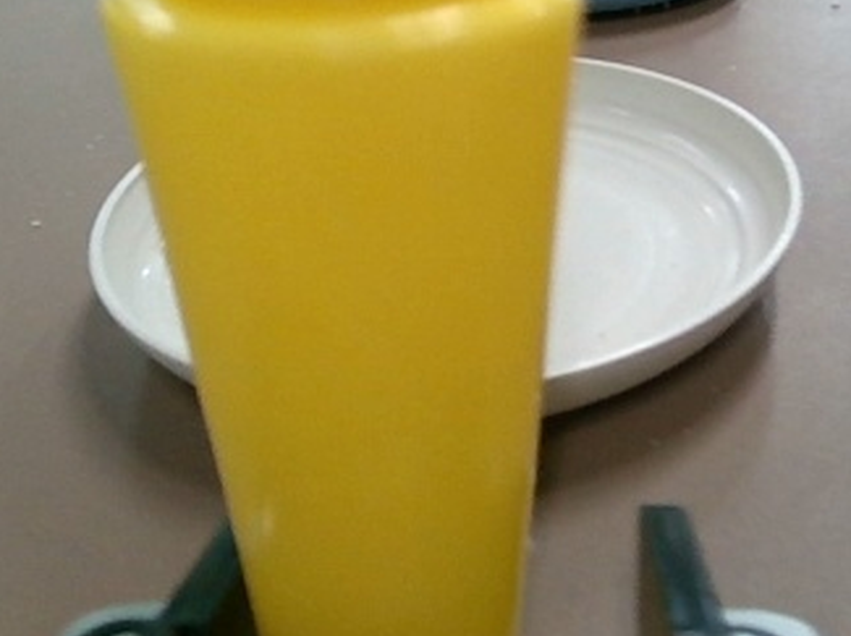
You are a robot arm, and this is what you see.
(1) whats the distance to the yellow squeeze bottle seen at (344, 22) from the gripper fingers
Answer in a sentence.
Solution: Right now, the yellow squeeze bottle seen at (344, 22) is 0.116 meters from the gripper tips.
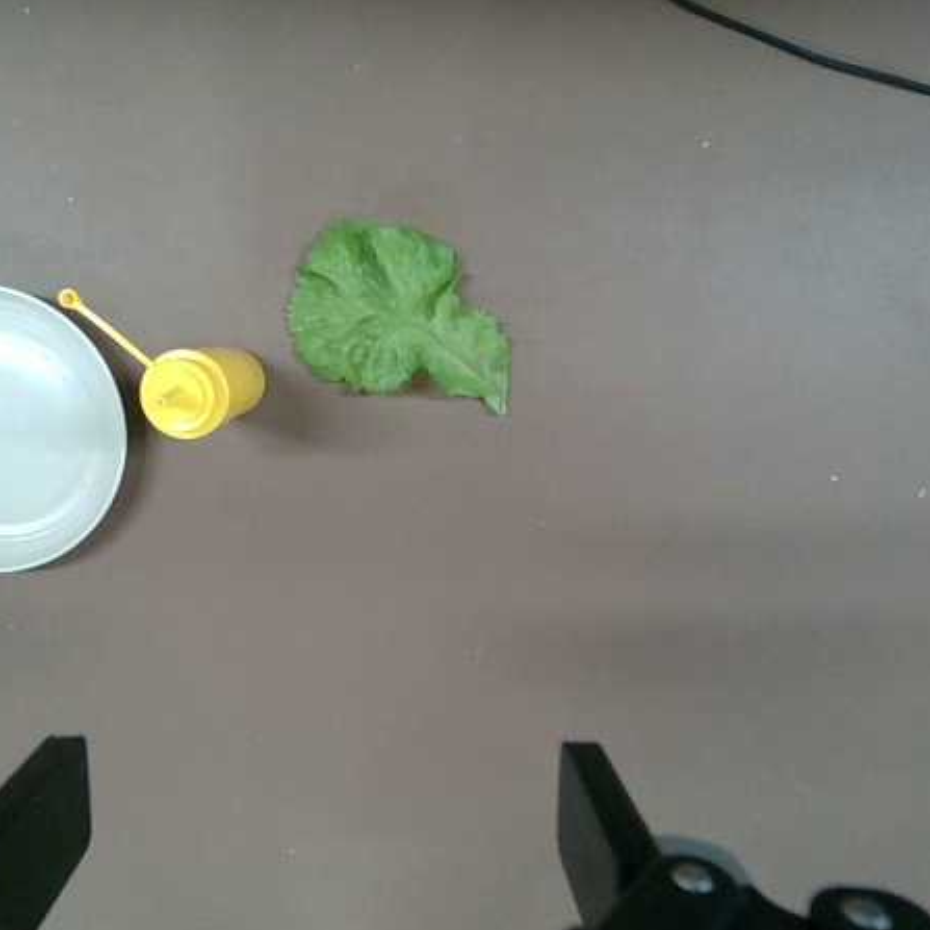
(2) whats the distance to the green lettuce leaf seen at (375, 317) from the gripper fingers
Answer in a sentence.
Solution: Right now, the green lettuce leaf seen at (375, 317) is 0.417 meters from the gripper tips.
